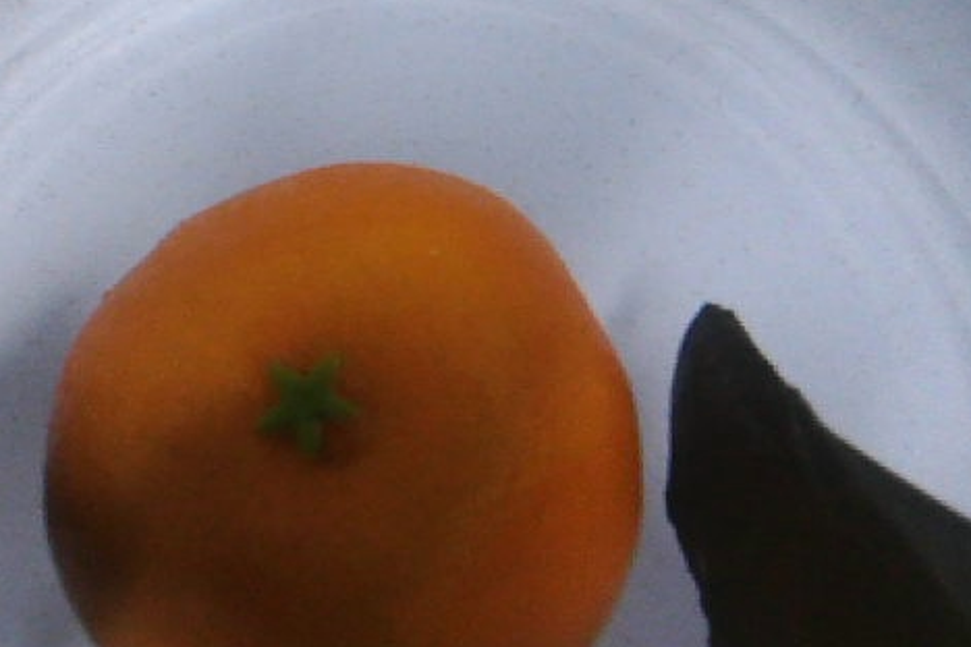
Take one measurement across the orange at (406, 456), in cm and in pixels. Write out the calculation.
Actual size ≈ 6.5 cm
Edge pixels: (48, 456), (637, 456)
Size in the image = 637 - 48 = 589 px
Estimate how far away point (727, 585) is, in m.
0.094
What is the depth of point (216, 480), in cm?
10.3
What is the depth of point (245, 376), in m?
0.106
